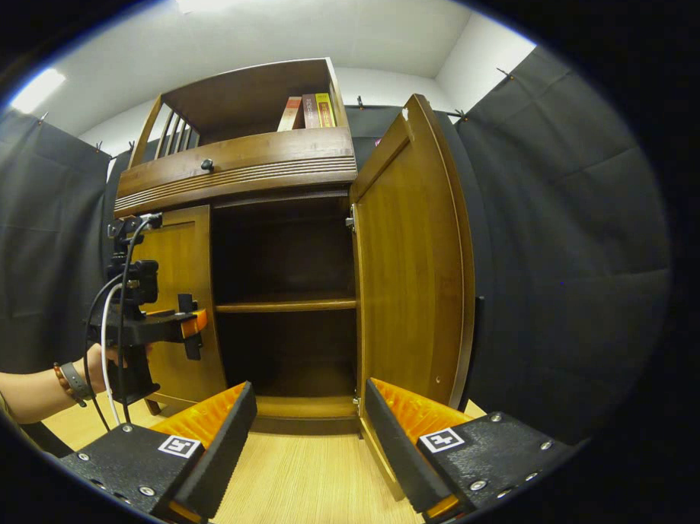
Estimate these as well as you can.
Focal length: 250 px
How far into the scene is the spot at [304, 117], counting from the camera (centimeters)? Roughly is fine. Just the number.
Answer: 65
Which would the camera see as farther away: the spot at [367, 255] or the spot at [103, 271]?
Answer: spot at [103, 271]
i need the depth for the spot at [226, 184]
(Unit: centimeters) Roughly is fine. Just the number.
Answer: 41
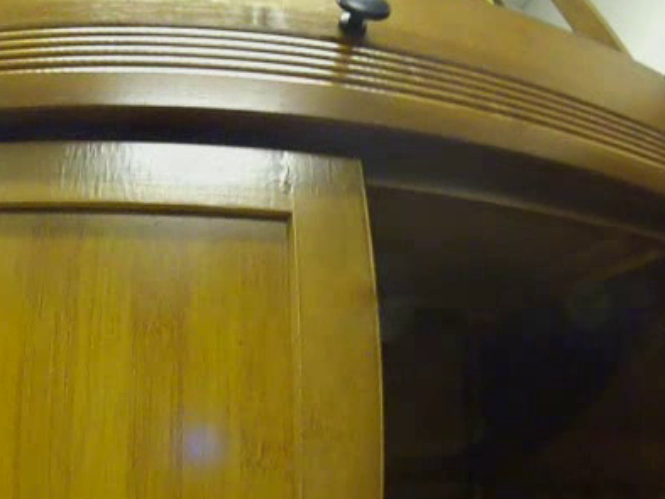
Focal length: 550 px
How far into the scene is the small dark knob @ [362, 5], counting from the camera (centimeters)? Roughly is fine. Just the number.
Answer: 25
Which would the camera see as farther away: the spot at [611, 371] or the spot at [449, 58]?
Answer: spot at [611, 371]
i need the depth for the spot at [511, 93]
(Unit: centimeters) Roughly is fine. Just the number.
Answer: 28
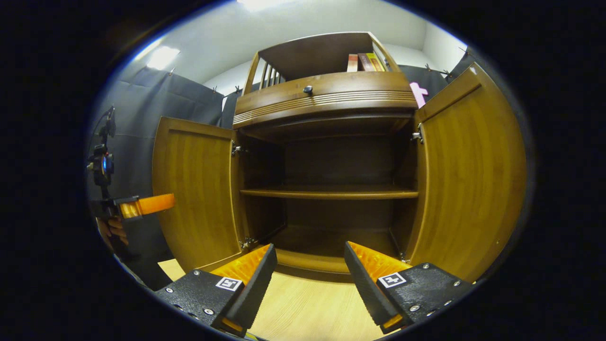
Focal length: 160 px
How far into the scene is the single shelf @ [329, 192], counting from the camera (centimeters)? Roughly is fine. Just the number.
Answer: 40
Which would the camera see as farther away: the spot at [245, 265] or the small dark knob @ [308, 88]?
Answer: small dark knob @ [308, 88]
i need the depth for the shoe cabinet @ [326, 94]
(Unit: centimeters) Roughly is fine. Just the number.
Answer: 36
